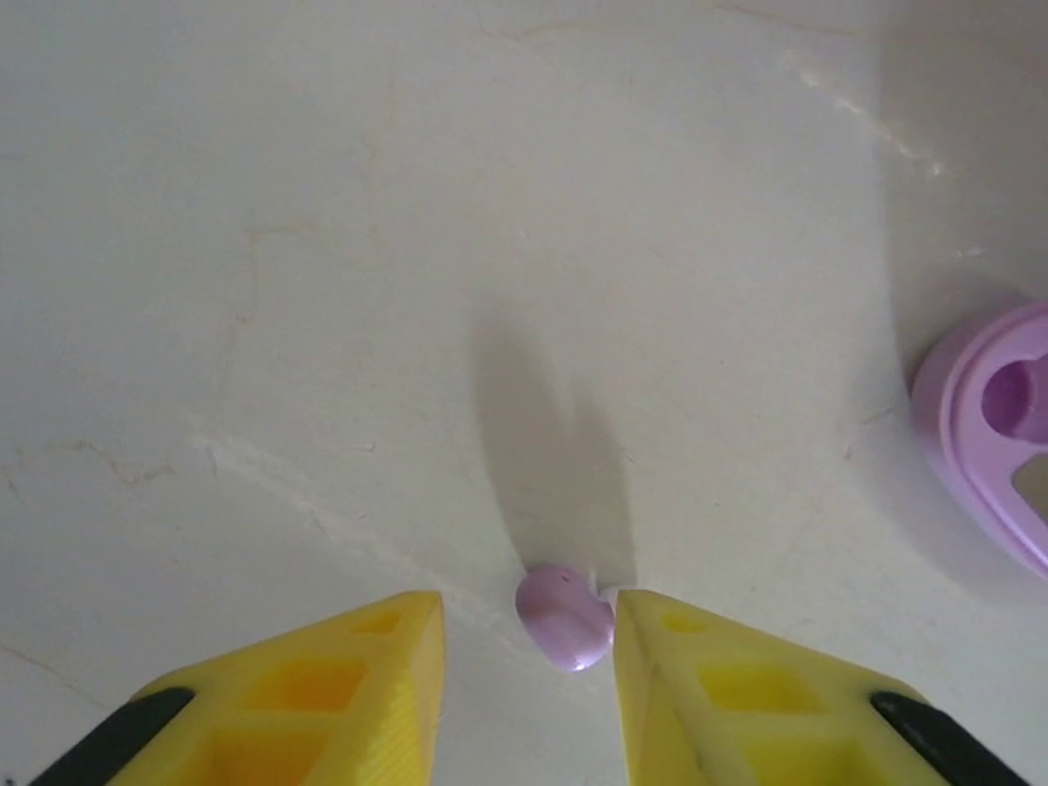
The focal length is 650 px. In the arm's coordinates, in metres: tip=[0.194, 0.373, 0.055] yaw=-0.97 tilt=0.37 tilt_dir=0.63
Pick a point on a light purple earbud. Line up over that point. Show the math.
Light purple earbud: pixel (567, 616)
Where the gripper would land: (531, 535)
Gap right in the image ~ 0.007 m
Gap up in the image ~ -0.011 m
Image right, in the arm's axes = (cos(yaw), sin(yaw)) = (cos(-0.97), sin(-0.97)) = (0.565, -0.825)
Image up, in the arm's axes = (-sin(yaw), cos(yaw)) = (0.825, 0.565)
Move = gap right * image right + gap up * image up = 0.007 * (0.565, -0.825) + (-0.011) * (0.825, 0.565) = (-0.005, -0.012) m
New position = tip + move = (0.194, 0.373) + (-0.005, -0.012) = (0.189, 0.361) m
Distance to move = sqrt((-0.005)**2 + (-0.012)**2) = 0.013 m
Lined up to begin with (within 0.02 m)? 0.013 < 0.02, so yes
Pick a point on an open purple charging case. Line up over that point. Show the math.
Open purple charging case: pixel (991, 429)
Where the gripper would land: (531, 535)
Gap right in the image ~ 0.080 m
Gap up in the image ~ 0.026 m
Image right, in the arm's axes = (cos(yaw), sin(yaw)) = (cos(-0.97), sin(-0.97)) = (0.565, -0.825)
Image up, in the arm's axes = (-sin(yaw), cos(yaw)) = (0.825, 0.565)
Move = gap right * image right + gap up * image up = 0.080 * (0.565, -0.825) + 0.026 * (0.825, 0.565) = (0.067, -0.051) m
New position = tip + move = (0.194, 0.373) + (0.067, -0.051) = (0.261, 0.322) m
Distance to move = sqrt(0.067**2 + (-0.051)**2) = 0.084 m
Lined up to begin with (within 0.02 m)? 0.084 >= 0.02, so no
